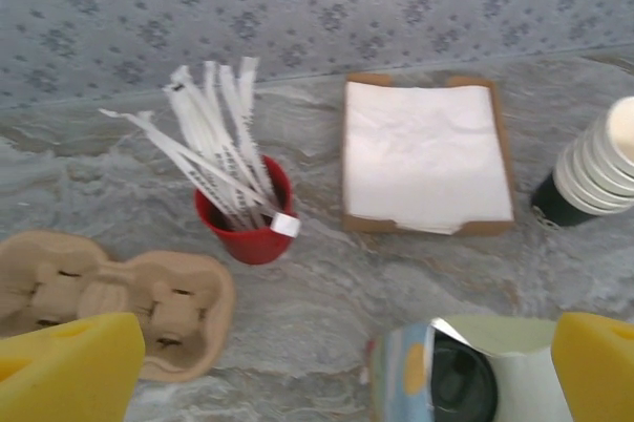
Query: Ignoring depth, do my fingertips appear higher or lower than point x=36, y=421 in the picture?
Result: higher
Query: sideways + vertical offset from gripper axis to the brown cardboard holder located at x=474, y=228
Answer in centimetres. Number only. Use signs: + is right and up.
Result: 15.8, -19.7
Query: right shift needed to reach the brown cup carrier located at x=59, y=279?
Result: nope
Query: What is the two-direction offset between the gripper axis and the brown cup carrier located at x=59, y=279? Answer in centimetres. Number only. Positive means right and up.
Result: -27.0, -17.8
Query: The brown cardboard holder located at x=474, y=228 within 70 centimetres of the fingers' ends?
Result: yep
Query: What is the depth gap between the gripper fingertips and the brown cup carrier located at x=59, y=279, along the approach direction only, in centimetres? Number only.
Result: 23.5
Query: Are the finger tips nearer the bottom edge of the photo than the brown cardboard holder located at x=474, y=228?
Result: yep
